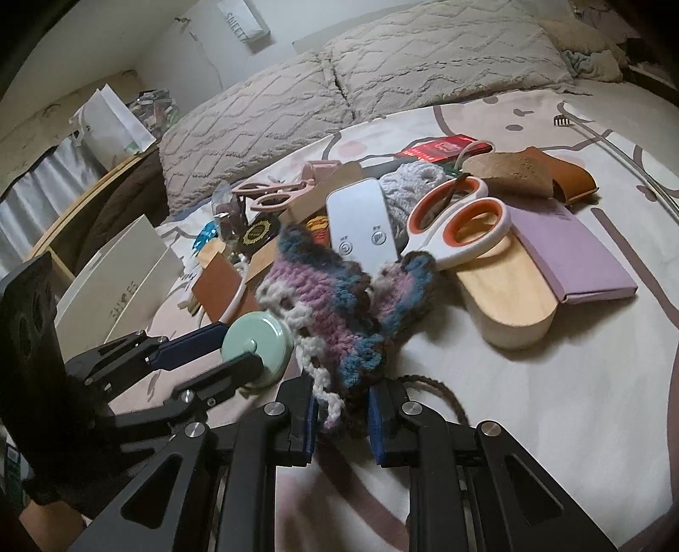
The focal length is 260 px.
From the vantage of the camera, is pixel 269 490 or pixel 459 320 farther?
pixel 459 320

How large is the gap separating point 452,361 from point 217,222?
0.276m

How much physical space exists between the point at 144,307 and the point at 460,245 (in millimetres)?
391

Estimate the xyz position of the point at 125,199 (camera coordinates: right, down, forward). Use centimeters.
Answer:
(-68.2, -29.1, 57.9)

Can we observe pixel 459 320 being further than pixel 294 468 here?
Yes

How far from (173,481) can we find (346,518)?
0.221 feet

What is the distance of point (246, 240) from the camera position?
0.762 ft

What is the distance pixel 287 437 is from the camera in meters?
0.069

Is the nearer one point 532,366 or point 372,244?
point 532,366

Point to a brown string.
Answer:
(441, 393)

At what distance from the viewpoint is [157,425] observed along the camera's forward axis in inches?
3.37

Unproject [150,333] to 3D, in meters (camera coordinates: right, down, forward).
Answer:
(-0.249, 0.053, 0.271)

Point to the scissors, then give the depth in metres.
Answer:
(458,225), 0.124 metres

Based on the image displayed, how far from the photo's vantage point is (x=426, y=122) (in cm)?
30.8

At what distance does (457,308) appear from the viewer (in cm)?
12.5

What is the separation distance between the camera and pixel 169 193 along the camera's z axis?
2.279 ft

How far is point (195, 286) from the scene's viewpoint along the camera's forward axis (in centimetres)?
21.2

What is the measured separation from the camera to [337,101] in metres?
0.555

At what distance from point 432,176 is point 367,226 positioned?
0.204 ft
